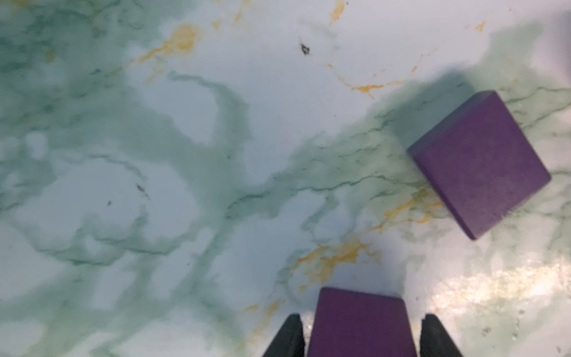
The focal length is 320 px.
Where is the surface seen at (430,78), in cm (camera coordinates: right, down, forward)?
(4.7, -3.0, 9.3)

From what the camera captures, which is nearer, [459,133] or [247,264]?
[459,133]

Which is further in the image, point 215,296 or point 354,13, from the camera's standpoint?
point 215,296

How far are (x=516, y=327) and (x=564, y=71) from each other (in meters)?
0.086

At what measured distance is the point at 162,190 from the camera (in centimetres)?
11.8

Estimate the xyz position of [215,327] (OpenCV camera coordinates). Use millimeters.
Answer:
(-23, 49, 125)

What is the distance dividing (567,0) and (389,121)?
2.62 inches

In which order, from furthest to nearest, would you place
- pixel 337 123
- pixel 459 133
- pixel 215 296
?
pixel 215 296
pixel 337 123
pixel 459 133

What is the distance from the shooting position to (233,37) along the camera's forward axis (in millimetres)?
103

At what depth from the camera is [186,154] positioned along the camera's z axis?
0.114 metres

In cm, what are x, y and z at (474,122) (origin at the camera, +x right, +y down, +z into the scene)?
(5.3, -1.5, 7.9)

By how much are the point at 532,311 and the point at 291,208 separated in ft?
0.306

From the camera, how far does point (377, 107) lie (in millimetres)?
98

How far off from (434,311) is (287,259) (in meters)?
0.055

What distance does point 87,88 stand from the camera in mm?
116

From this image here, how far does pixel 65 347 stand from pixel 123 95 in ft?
0.289

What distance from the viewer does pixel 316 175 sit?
0.107 metres

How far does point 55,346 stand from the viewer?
13.9 centimetres

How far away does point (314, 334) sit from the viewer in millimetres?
86

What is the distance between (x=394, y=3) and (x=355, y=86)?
0.088ft

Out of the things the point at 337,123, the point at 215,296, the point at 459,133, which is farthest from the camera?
the point at 215,296

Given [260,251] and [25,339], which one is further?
[25,339]

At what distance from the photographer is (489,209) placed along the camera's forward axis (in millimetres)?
83
